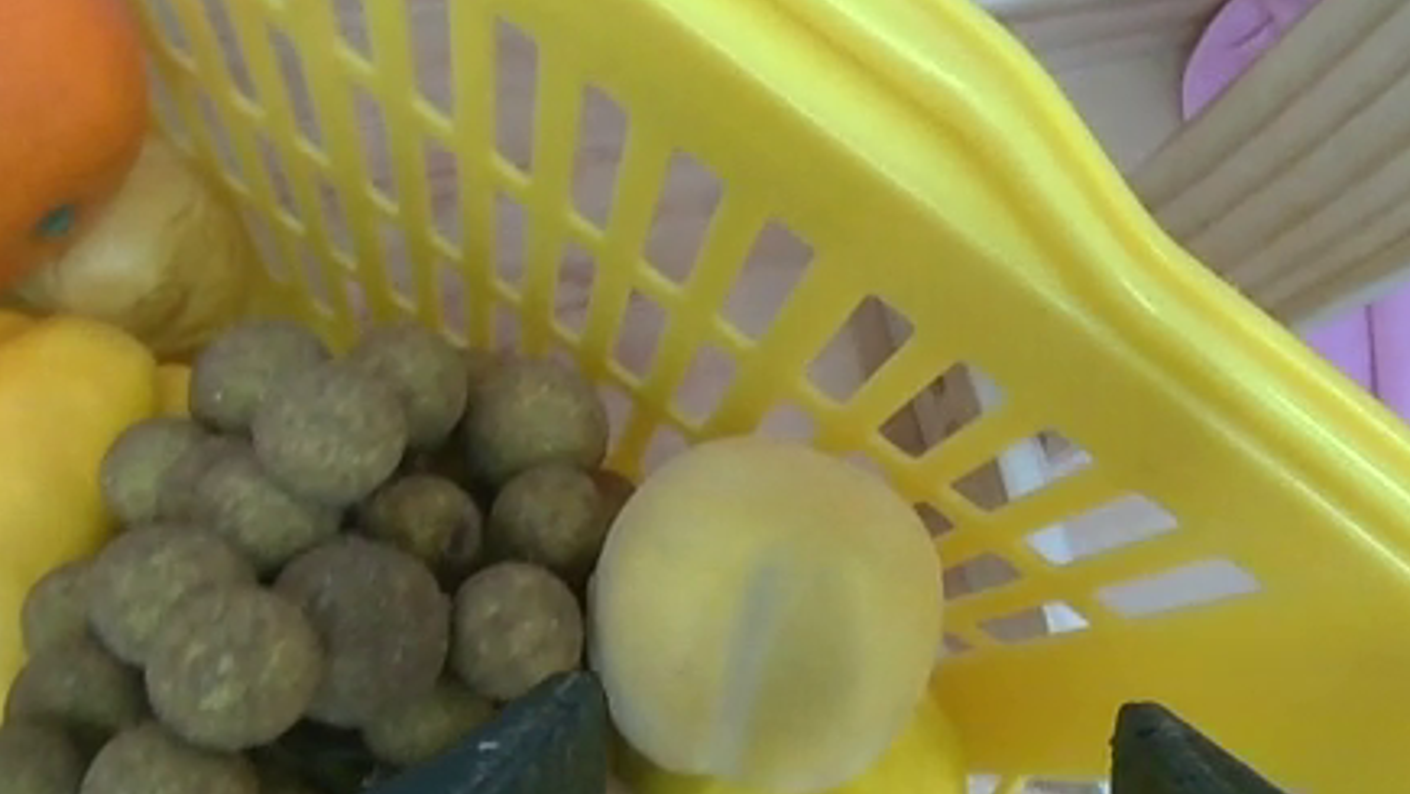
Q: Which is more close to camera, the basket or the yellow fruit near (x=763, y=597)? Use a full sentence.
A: Between the yellow fruit near (x=763, y=597) and the basket, the nearer to the camera turns out to be the basket.
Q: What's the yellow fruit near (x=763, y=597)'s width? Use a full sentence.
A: Edge to edge, the yellow fruit near (x=763, y=597) spans 58 mm.
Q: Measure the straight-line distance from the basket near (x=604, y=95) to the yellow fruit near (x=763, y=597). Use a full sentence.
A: Between the basket near (x=604, y=95) and the yellow fruit near (x=763, y=597), the distance is 76 mm.
